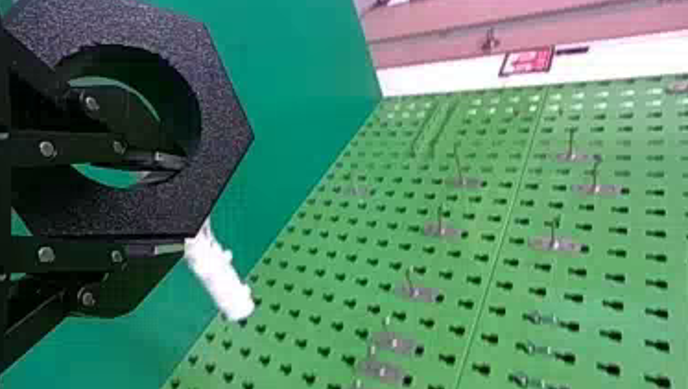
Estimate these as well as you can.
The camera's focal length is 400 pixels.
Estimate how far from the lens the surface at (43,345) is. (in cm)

57.2 cm.

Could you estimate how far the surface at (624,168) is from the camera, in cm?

75.1 cm or so.

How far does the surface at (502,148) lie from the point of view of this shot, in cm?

The surface at (502,148) sits about 92.2 cm away.

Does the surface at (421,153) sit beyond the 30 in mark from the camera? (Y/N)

Y

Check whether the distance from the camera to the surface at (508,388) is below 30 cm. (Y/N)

N

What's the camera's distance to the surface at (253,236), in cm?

Looks like 89.4 cm.

